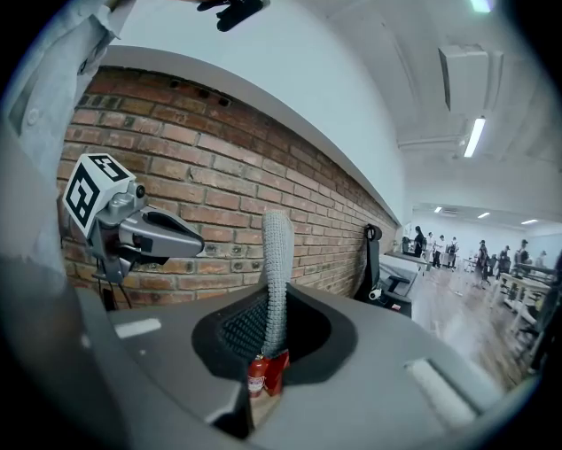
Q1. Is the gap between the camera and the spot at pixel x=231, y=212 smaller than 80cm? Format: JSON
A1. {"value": true}

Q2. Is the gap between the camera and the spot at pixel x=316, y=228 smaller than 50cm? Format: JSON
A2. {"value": false}

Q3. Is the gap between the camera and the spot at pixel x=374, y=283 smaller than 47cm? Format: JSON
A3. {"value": false}

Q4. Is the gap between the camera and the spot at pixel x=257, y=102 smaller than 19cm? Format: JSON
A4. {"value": false}

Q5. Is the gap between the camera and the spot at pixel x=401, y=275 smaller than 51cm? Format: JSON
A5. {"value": false}

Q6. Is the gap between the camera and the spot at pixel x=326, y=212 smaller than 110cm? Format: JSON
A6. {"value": true}

